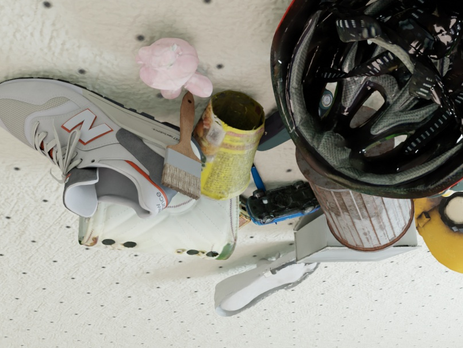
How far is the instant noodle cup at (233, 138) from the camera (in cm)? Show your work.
Edges: (240, 91), (210, 198)
Actual size parallel to the image plane ≈ 13.4 cm
Apparent size = √((240 − 210)² + (198 − 91)²) = 111 px
Focal length ≈ 530 px
Depth = focal length × actual size ÷ apparent size = 530 × 13.4 ÷ 111 = 64.0 cm
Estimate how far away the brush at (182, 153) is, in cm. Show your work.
Edges: (187, 92), (184, 195)
Actual size parallel to the image plane ≈ 11.2 cm
Apparent size = √((187 − 184)² + (195 − 92)²) = 103 px
Depth = focal length × actual size ÷ apparent size = 530 × 11.2 ÷ 103 = 57.6 cm
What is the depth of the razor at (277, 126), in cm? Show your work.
Edges: (261, 138), (332, 101)
Actual size parallel to the image plane ≈ 10.0 cm
Apparent size = √((332 − 261)² + (138 − 101)²) = 80 px
Depth = focal length × actual size ÷ apparent size = 530 × 10.0 ÷ 80 = 66.2 cm
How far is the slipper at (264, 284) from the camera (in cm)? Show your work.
Edges: (217, 313), (318, 263)
Actual size parallel to the image plane ≈ 22.6 cm
Apparent size = √((318 − 217)² + (313 − 263)²) = 113 px
Depth = focal length × actual size ÷ apparent size = 530 × 22.6 ÷ 113 = 106.0 cm
